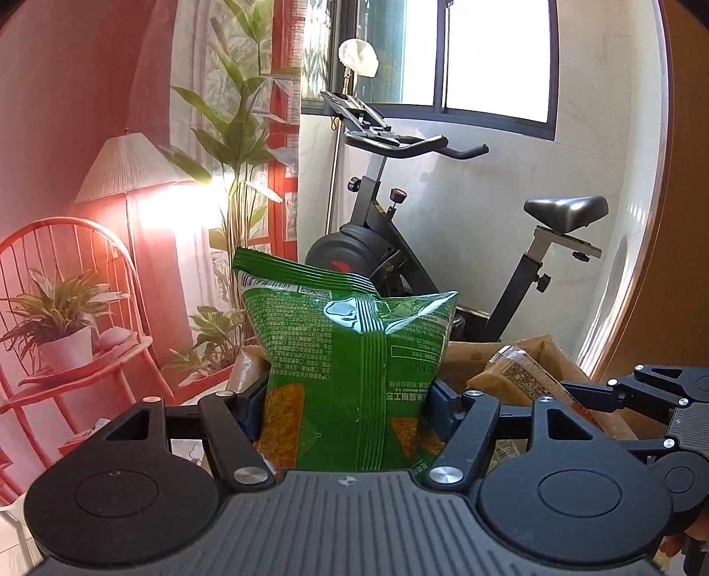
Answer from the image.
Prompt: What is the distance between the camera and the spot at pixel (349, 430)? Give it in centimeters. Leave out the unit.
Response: 11.0

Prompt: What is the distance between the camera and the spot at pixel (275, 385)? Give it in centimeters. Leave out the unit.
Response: 11.3

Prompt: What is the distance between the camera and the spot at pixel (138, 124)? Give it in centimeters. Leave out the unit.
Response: 50.1

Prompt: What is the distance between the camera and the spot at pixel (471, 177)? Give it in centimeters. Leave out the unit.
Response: 109.9

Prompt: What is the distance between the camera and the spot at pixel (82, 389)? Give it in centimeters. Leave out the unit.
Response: 56.7

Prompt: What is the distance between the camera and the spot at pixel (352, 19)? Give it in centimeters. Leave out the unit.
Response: 121.8

